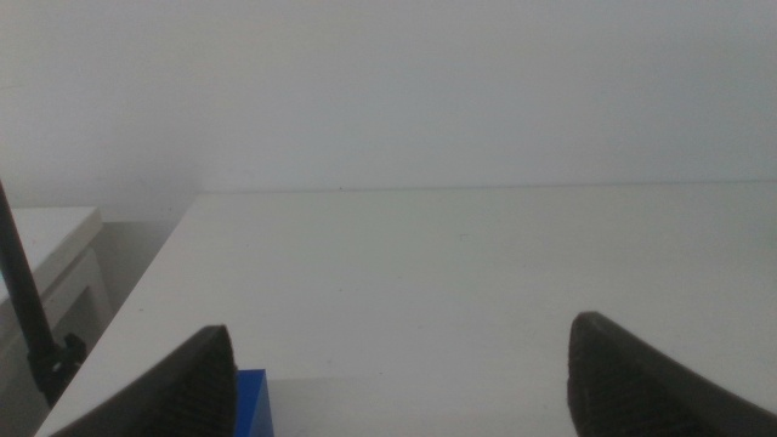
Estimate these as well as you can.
the dark rod fingertip range	16.3 inches
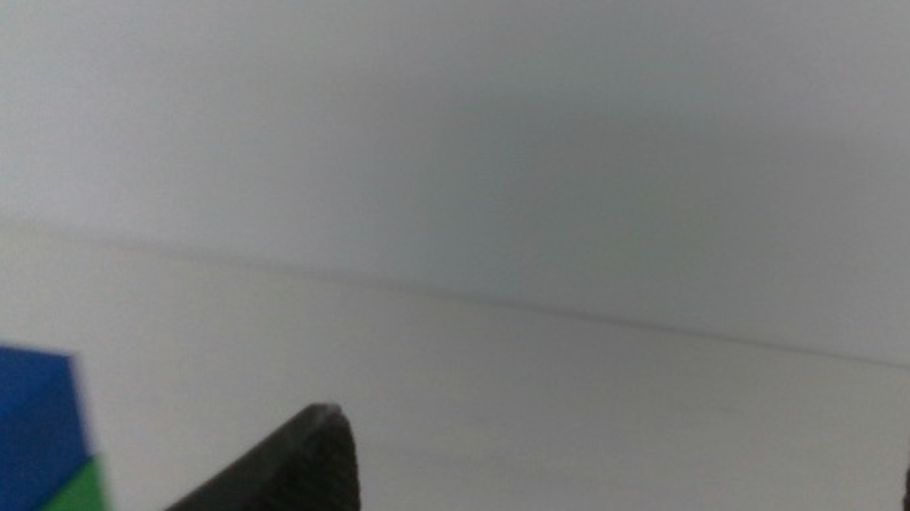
the blue cube fingertip range	12.6 inches
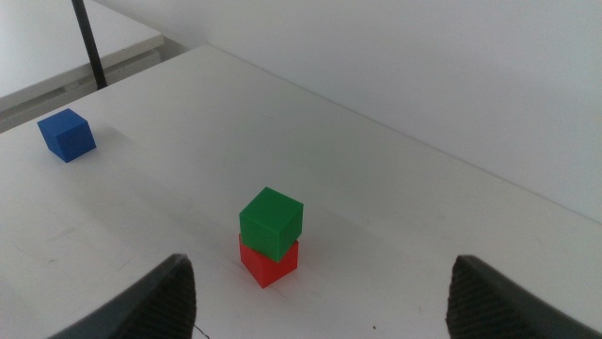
the green cube fingertip range	13.2 inches
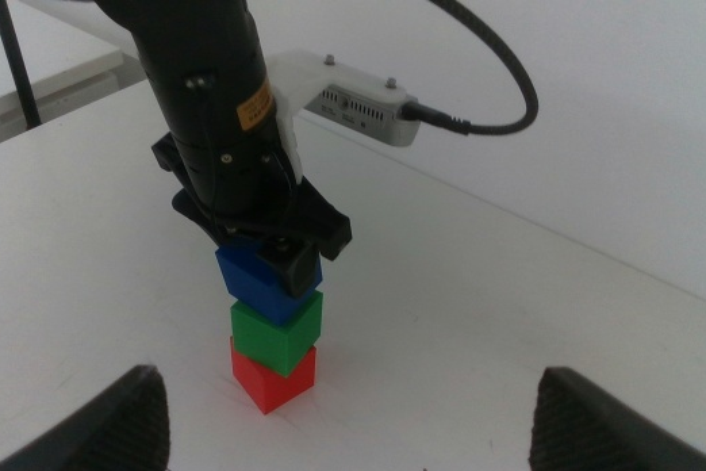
the green cube fingertip range	13.0 inches
